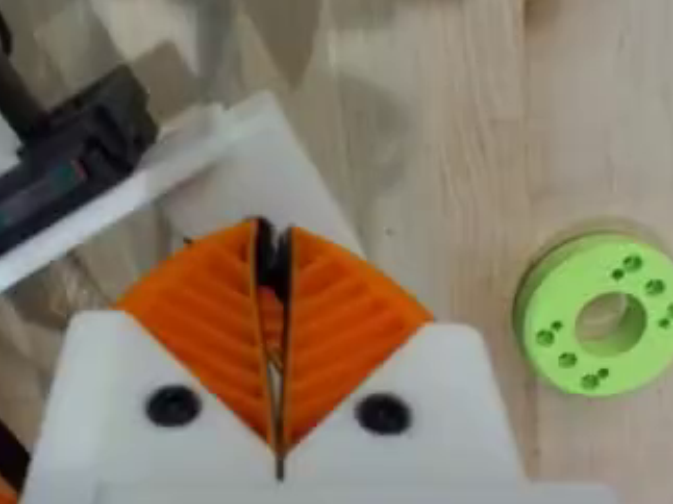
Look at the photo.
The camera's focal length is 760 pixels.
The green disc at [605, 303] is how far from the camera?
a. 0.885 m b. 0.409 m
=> b. 0.409 m
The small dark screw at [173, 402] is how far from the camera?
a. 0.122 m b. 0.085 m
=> a. 0.122 m
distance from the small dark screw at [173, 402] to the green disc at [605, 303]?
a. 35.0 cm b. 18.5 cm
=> a. 35.0 cm
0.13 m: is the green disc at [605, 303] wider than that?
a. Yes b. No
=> b. No
